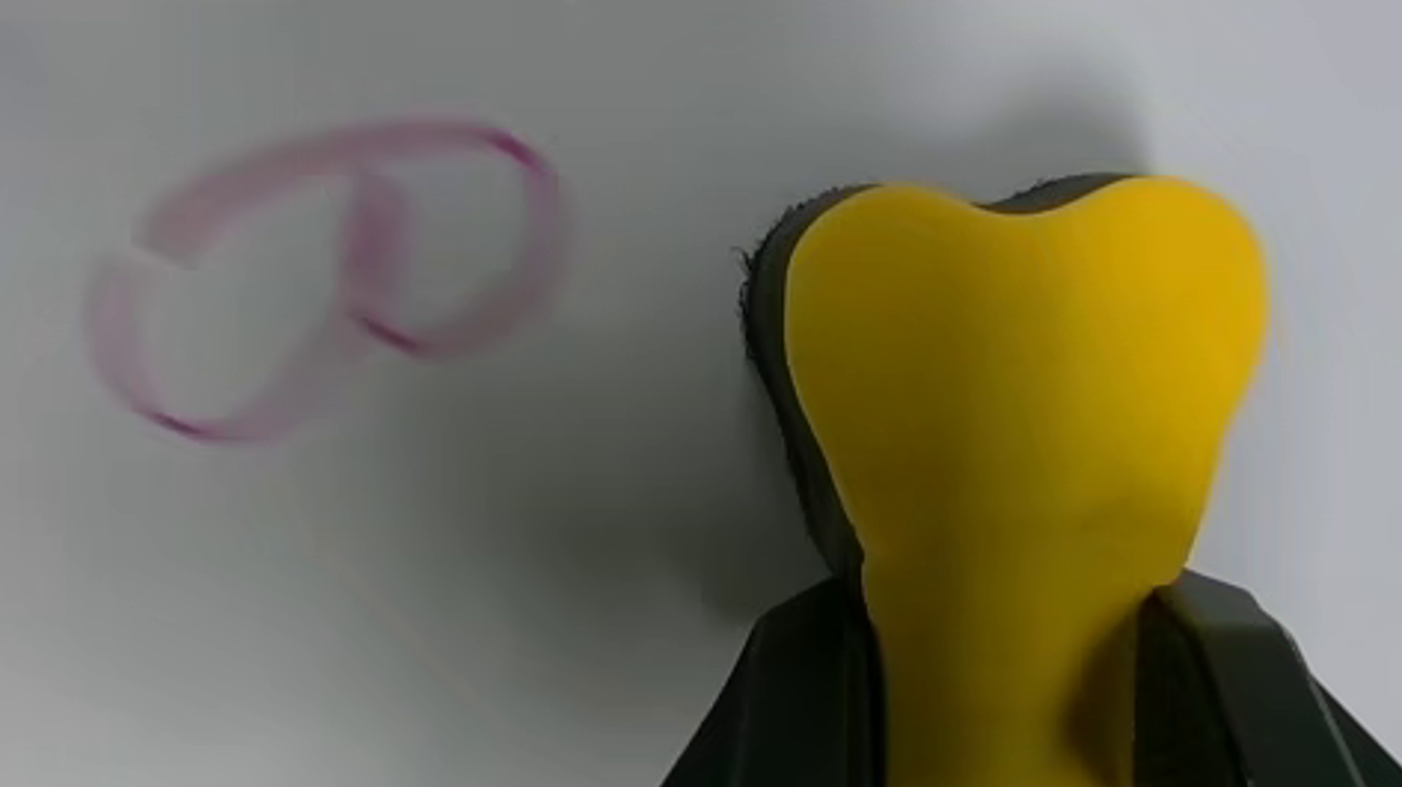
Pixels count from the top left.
Question: the purple loop drawing how wide
Answer: 1.7 cm

Question: Okay, and how long is the purple loop drawing?
Answer: 3.8 cm

